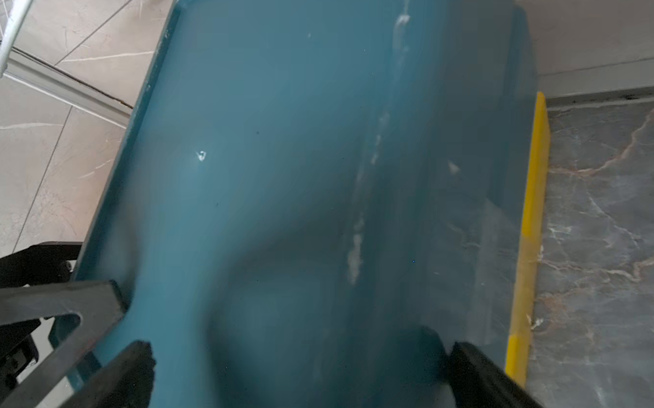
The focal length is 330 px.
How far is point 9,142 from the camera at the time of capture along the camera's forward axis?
492mm

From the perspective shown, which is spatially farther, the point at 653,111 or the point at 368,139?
the point at 653,111

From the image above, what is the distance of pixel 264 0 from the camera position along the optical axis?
13.6cm

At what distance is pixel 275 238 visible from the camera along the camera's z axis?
99mm

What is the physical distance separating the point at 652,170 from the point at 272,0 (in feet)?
0.850

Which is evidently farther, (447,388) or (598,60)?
(598,60)

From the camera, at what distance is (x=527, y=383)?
240mm

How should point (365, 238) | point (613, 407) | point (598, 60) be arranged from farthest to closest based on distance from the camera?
1. point (598, 60)
2. point (613, 407)
3. point (365, 238)

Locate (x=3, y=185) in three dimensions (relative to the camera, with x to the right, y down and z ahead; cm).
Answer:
(-52.5, -2.8, 49.3)

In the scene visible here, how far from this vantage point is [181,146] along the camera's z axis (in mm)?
146

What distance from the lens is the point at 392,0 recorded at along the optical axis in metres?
0.092

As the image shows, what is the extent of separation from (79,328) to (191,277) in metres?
0.052

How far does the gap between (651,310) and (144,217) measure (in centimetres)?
28.9

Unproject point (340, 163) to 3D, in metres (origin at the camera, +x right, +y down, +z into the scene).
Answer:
(0.003, -0.011, 0.091)

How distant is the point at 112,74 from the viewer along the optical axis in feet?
1.571

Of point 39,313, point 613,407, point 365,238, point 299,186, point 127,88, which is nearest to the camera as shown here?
point 365,238

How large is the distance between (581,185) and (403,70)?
23.1 centimetres

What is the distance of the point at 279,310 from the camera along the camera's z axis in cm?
9.2

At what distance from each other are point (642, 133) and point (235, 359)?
0.946 ft

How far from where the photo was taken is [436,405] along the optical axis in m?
0.092

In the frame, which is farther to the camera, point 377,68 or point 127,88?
point 127,88

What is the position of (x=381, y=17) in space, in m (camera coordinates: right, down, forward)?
(0.016, -0.051, 0.093)

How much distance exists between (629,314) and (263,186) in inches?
9.55
